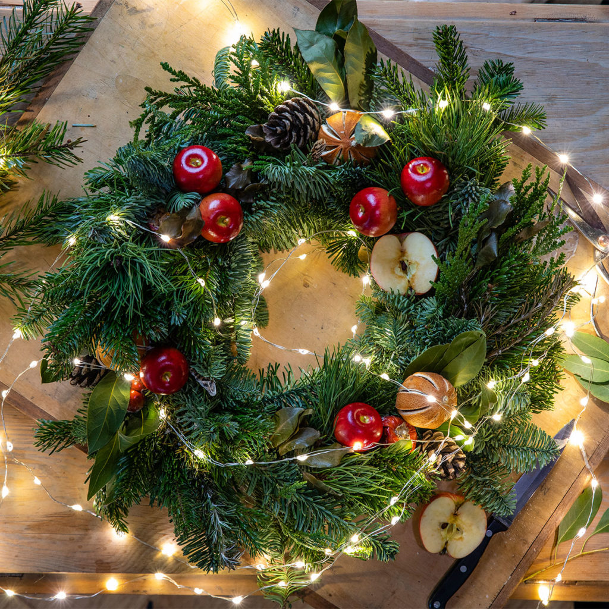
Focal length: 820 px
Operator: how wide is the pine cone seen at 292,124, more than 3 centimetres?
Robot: yes
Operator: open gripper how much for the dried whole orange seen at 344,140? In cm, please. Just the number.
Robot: 5.6
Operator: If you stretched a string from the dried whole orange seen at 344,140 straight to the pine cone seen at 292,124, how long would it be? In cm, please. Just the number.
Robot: 5.1
